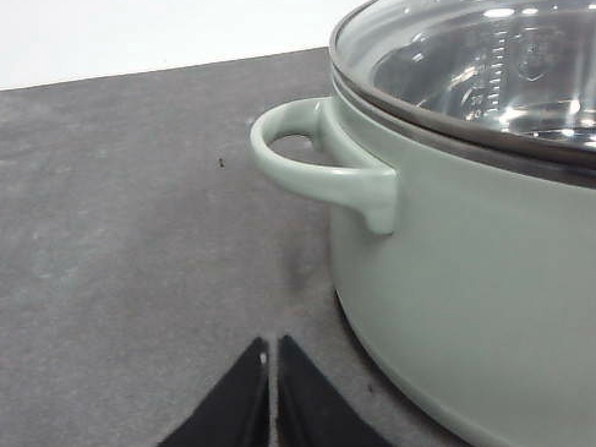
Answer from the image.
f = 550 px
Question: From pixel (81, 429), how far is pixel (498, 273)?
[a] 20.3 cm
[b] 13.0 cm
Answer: [a] 20.3 cm

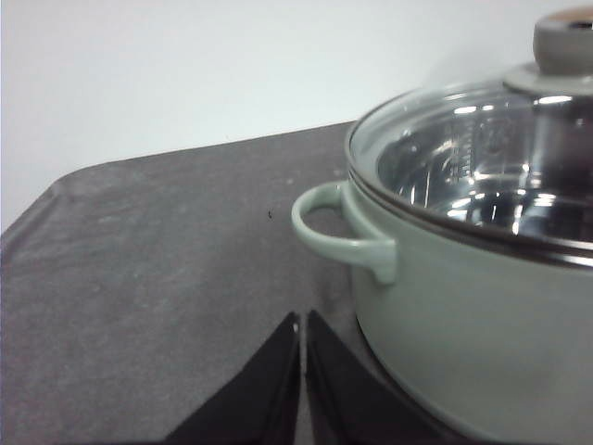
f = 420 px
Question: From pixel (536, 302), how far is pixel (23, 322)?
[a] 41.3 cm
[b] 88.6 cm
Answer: [a] 41.3 cm

